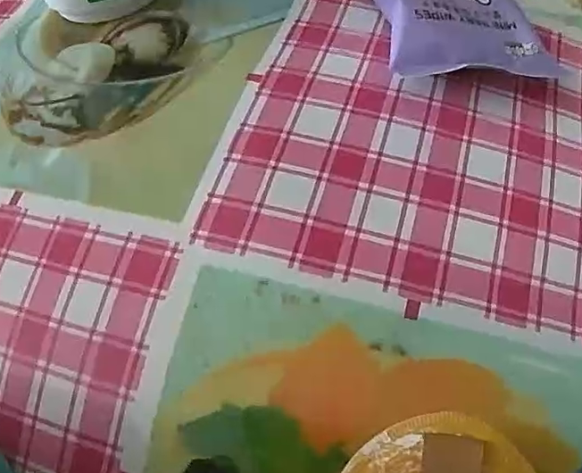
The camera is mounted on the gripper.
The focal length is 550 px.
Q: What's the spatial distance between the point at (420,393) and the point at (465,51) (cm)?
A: The distance of the point at (420,393) from the point at (465,51) is about 10.5 cm.
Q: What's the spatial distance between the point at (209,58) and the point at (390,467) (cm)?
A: The distance of the point at (209,58) from the point at (390,467) is about 14.0 cm.
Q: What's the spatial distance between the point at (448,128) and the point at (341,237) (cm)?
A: The distance of the point at (448,128) from the point at (341,237) is about 5.1 cm.
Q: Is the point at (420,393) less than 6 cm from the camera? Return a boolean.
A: false
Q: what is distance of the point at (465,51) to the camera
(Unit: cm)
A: The z-distance from the camera to the point at (465,51) is 15.9 cm.
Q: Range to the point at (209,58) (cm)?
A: In camera coordinates, the point at (209,58) has a depth of 17.8 cm.
